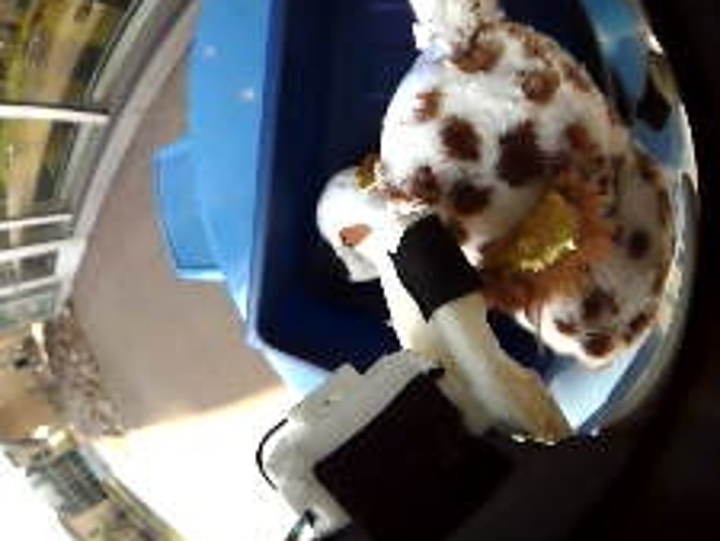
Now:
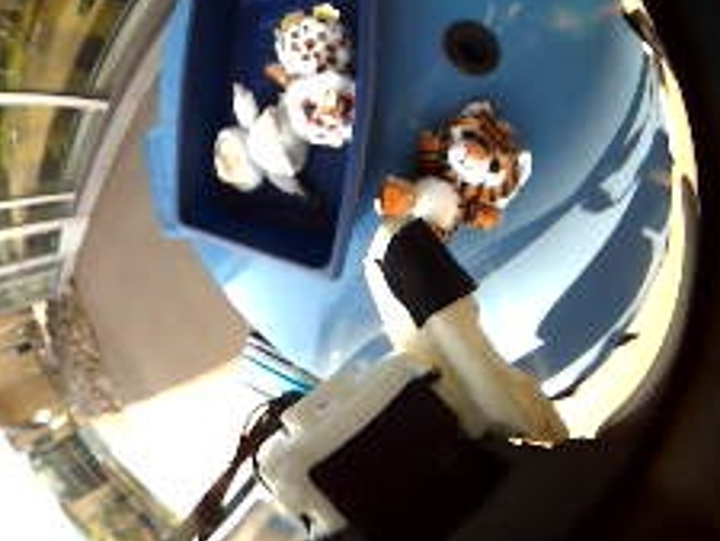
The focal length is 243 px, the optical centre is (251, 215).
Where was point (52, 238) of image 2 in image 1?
[49, 260]
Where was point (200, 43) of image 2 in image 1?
[289, 17]
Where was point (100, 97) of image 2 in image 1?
[99, 111]
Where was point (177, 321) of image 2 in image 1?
[185, 355]
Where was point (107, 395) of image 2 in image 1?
[107, 418]
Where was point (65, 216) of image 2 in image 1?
[62, 238]
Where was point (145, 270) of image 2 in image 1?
[149, 299]
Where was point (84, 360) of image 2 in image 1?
[84, 383]
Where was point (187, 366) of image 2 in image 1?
[195, 400]
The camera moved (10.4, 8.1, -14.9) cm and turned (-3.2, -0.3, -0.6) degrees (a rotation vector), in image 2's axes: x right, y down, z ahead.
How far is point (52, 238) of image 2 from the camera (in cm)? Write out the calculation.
Match in image 1: (49, 260)
Lens distortion: too large to triangulate
Depth by eye ≈ 251.5 cm
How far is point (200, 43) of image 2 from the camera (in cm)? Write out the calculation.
Match in image 1: (289, 17)
Lens distortion: too large to triangulate
Depth by eye ≈ 29.4 cm
